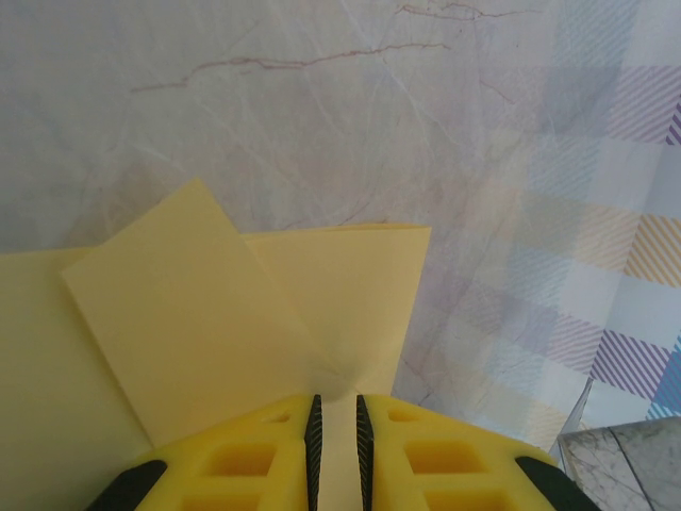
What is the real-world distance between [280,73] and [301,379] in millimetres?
59

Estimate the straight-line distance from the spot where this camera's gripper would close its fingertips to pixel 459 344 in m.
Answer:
0.078

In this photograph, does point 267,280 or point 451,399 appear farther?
point 451,399

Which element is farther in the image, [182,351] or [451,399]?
[451,399]

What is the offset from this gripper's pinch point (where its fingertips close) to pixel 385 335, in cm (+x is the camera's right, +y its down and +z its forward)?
(1.3, -1.5, 1.6)

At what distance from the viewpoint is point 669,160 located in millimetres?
503

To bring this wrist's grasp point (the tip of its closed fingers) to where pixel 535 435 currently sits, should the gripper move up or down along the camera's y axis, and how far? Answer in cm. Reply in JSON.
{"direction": "down", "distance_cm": 12.3}

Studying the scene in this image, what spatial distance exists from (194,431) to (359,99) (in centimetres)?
6.6

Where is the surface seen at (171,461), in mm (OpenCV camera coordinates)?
(-24, 31, 62)

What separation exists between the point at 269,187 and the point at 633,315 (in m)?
0.661

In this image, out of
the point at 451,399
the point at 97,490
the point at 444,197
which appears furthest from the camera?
the point at 451,399

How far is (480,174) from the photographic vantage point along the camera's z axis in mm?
128

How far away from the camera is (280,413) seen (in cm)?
7.9

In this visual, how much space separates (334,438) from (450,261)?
62 millimetres

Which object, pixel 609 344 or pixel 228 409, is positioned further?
pixel 609 344

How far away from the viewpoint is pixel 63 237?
49 mm

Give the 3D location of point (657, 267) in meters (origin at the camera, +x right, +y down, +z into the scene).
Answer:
(0.419, 0.014, 0.537)

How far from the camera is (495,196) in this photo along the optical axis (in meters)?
0.142

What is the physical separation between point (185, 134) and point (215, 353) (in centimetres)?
3.5

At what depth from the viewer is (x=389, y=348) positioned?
11.2cm

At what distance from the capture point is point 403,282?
0.108 meters

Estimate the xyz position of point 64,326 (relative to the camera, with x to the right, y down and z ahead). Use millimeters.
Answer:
(-33, 9, 51)

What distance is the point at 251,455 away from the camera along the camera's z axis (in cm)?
6.9

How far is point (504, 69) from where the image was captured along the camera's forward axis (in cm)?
12.0

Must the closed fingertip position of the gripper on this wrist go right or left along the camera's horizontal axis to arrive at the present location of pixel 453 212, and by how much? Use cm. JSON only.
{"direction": "right", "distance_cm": 3.4}

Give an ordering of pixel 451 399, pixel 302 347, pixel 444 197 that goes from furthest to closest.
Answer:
pixel 451 399, pixel 444 197, pixel 302 347
